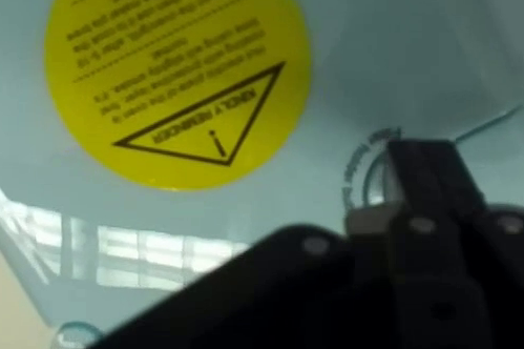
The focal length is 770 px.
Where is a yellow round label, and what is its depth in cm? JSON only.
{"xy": [176, 55], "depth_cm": 18.1}
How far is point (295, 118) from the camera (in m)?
0.182
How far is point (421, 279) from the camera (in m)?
0.105
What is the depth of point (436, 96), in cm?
17.9
